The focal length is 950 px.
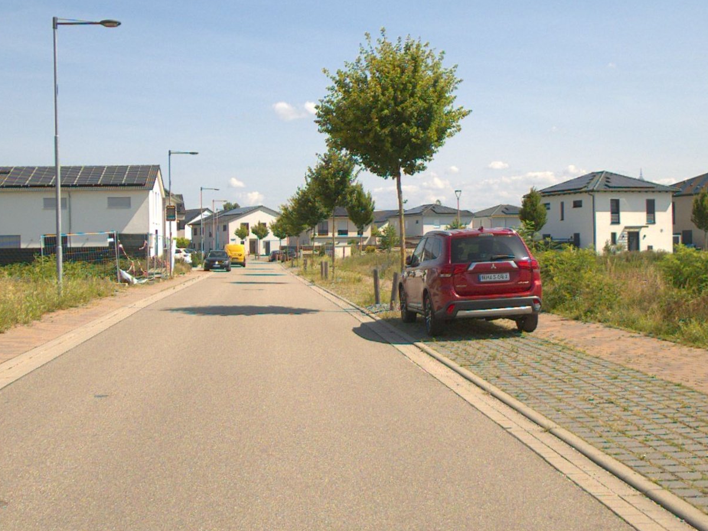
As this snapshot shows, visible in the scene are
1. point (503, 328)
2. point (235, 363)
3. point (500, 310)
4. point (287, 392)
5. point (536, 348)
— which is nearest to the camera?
point (287, 392)

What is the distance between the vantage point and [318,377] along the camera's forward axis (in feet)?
36.4

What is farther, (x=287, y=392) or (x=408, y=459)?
(x=287, y=392)

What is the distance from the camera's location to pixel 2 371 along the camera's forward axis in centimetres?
1116

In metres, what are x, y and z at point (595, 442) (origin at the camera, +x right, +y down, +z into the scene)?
(1.87, 1.30, 7.50)

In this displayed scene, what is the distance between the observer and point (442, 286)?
49.5 feet

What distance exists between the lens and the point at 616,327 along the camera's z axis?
1577 cm

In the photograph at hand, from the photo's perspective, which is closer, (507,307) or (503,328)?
(507,307)

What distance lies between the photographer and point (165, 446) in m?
7.23

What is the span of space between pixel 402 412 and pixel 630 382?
2694 mm

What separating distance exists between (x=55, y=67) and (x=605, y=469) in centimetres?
1849

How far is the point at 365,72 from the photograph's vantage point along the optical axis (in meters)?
21.6

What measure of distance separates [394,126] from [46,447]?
14688mm

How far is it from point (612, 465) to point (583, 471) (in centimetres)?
26

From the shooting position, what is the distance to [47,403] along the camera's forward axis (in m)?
9.01

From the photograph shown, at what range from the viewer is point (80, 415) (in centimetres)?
842

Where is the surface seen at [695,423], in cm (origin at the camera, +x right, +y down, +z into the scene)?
(283, 125, 806)

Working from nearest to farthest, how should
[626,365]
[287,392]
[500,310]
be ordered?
[287,392]
[626,365]
[500,310]

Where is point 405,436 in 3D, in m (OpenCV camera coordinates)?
(0.41, 1.30, 7.65)

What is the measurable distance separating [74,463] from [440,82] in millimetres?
16514

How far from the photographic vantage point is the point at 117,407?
8888 mm

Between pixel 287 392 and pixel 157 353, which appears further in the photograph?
pixel 157 353

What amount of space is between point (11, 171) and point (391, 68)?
183 feet
